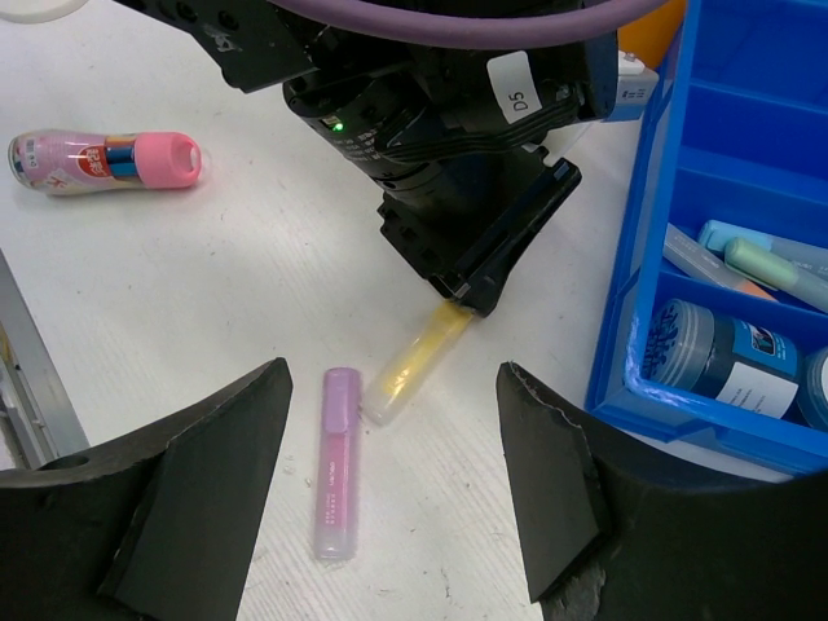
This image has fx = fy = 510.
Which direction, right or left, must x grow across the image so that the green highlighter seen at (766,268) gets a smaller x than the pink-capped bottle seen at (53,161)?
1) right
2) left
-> 2
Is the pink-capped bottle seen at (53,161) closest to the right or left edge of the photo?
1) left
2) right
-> 1
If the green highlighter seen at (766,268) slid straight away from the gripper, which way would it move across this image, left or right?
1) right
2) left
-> 1
